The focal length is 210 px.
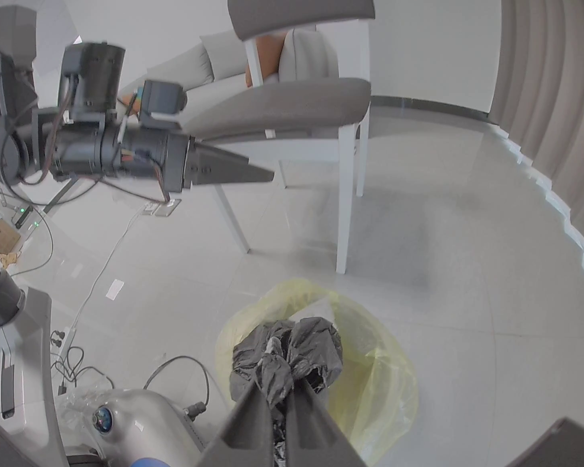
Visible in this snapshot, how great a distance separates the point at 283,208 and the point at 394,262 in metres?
0.46

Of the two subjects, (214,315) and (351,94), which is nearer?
(351,94)

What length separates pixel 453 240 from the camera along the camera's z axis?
608mm

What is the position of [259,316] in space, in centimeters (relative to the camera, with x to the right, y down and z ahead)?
(-4.8, 12.4, 29.4)

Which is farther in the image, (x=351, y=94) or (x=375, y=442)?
(x=351, y=94)

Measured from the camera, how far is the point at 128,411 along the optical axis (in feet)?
0.63

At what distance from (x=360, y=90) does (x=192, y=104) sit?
47.86 inches

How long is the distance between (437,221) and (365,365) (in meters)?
0.64

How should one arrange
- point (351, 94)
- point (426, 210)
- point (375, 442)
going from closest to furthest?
1. point (375, 442)
2. point (351, 94)
3. point (426, 210)

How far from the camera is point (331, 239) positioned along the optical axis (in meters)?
0.69

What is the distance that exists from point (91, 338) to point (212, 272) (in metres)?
0.61

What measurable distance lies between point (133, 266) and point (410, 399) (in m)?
1.04

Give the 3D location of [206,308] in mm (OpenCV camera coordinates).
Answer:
(-265, 229, 581)

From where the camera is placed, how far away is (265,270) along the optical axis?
645 millimetres

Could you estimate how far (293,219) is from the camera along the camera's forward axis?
30.77 inches

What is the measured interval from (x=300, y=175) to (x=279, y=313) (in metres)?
0.79

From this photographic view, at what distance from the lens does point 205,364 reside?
461 millimetres

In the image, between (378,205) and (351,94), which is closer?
(351,94)

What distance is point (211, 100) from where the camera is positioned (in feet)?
3.62

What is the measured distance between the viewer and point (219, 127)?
35.7cm

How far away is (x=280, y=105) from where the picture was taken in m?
0.32

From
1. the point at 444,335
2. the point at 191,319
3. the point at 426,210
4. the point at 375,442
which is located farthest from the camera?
the point at 426,210

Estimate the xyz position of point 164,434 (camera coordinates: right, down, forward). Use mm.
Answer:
(-185, 291, 182)
